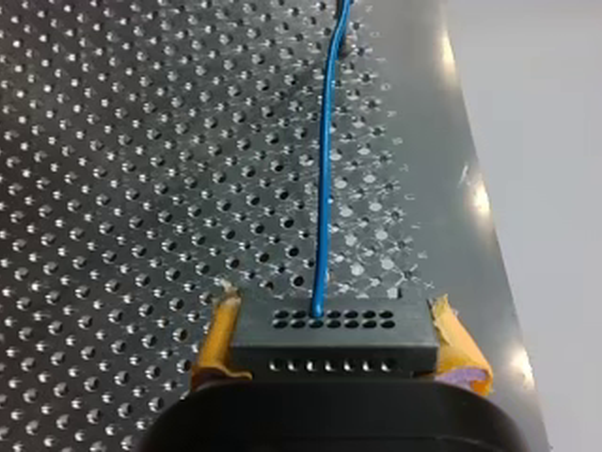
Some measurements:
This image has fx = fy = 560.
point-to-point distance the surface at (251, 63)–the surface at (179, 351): 20.3 cm
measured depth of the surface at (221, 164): 39.0 cm
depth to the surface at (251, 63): 40.4 cm
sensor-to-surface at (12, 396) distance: 36.8 cm
